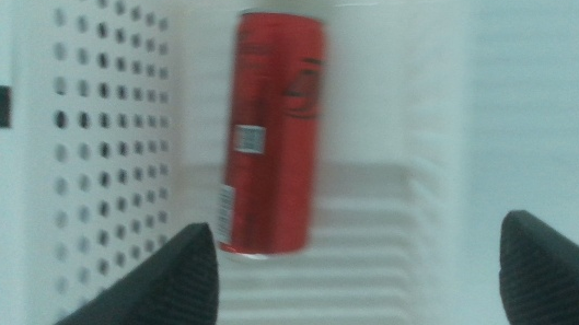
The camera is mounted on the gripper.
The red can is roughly 0.049 m across.
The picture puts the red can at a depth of 0.261 m.
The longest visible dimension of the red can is 0.127 m.
